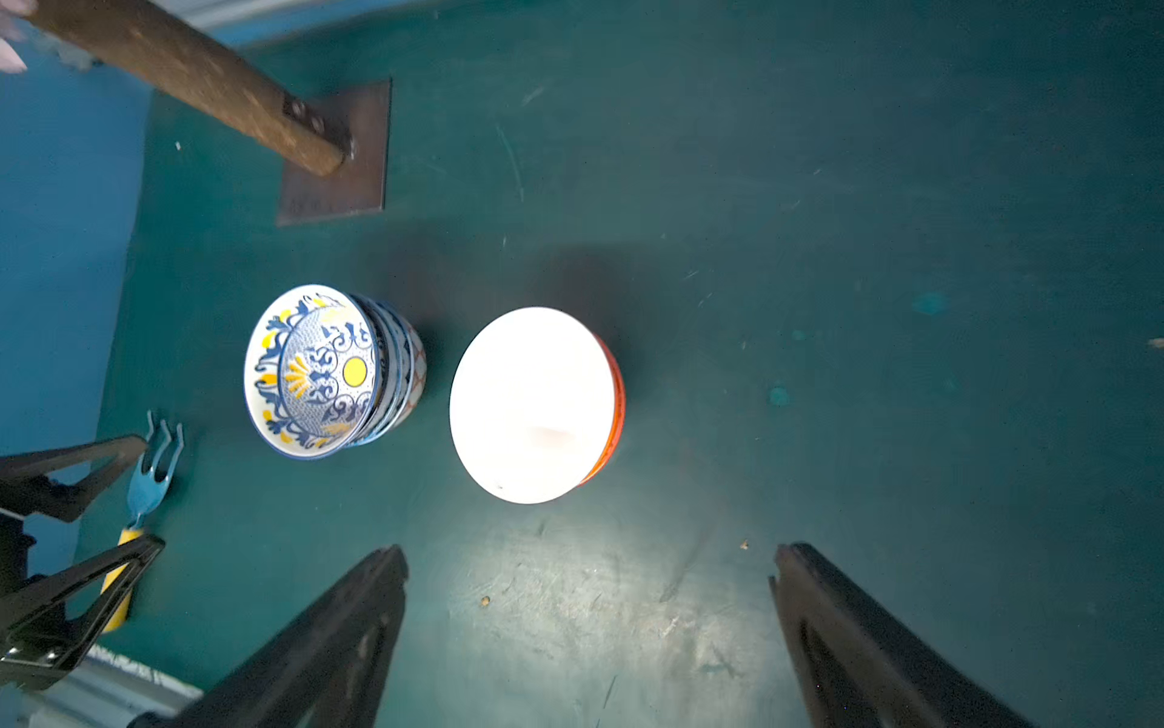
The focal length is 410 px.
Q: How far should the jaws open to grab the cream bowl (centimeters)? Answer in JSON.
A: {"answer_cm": 11.5}
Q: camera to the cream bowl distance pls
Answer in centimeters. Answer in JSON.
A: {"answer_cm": 26.3}
